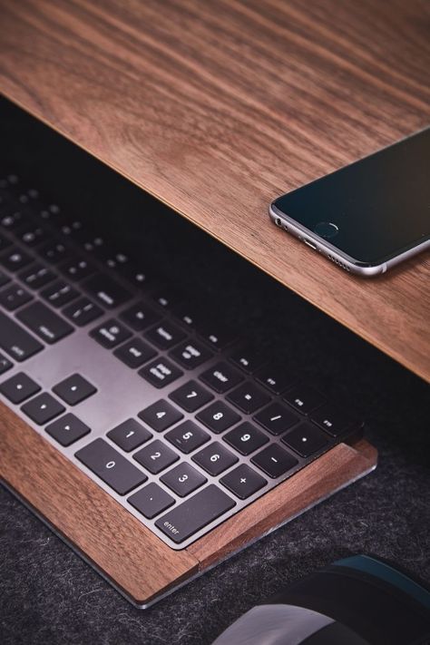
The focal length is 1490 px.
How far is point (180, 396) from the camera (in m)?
0.707
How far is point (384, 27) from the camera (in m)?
0.828
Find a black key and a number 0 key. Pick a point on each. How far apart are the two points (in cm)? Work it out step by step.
Black key: pixel (195, 513), depth ≈ 65.2 cm
Number 0 key: pixel (111, 466), depth ≈ 67.4 cm
Difference across the image ≈ 4.3 cm
Depth difference = 67.4 − 65.2 = 2.2 cm
Straight-line distance = √(difference across the image² + depth difference²) = √(4.3² + 2.2²) = 4.8 cm
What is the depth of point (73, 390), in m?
0.713
